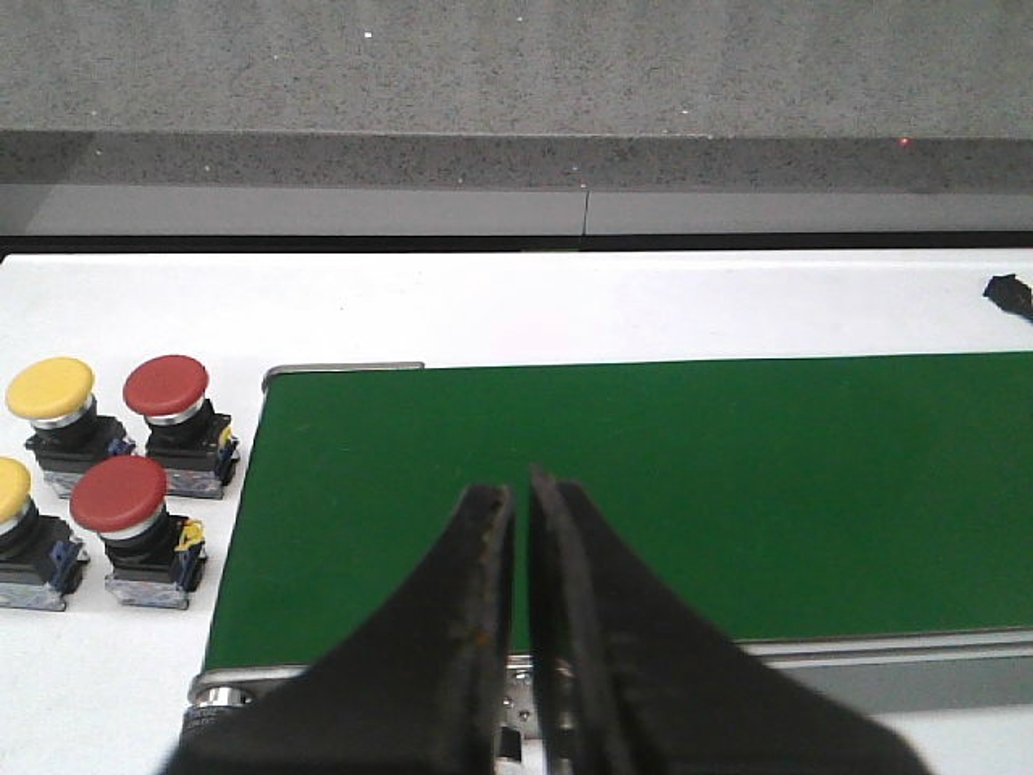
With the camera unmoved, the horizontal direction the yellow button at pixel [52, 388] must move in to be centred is right.
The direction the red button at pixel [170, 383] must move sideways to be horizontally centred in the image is right.
